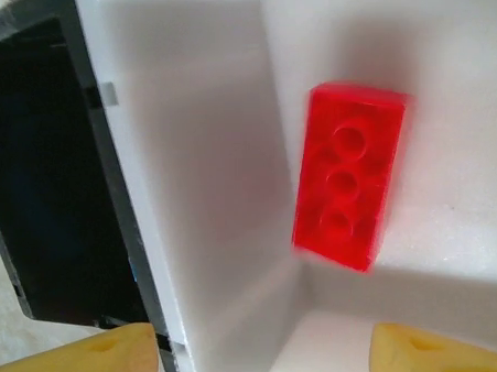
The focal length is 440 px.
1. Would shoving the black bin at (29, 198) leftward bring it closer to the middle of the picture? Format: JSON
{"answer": "no"}
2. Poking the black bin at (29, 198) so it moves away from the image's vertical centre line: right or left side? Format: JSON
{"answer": "right"}
